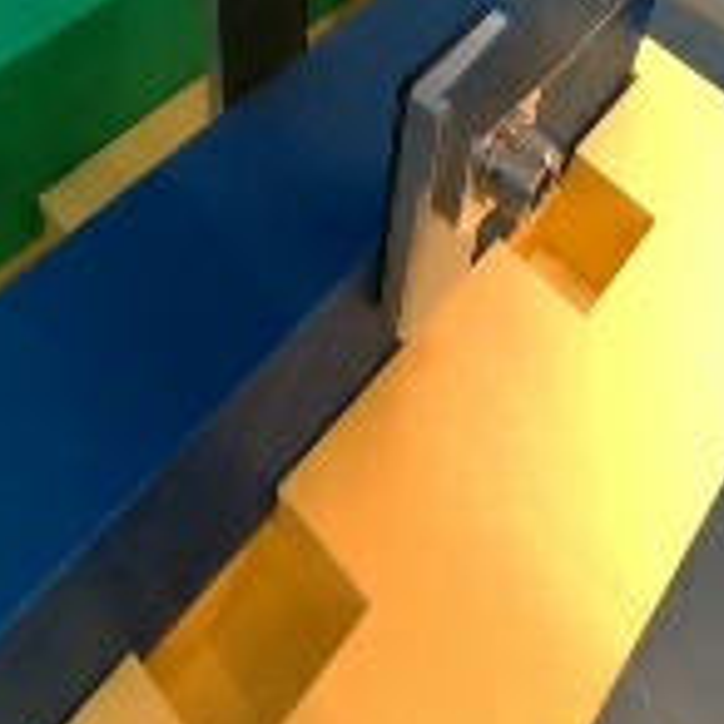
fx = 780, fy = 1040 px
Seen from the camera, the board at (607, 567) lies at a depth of 14.3cm.
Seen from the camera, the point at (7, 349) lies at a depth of 10.9cm.
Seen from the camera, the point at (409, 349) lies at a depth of 15.8cm.
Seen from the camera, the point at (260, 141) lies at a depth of 13.8cm.
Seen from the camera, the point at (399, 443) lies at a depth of 14.7cm.
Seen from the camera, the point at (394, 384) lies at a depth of 15.3cm.
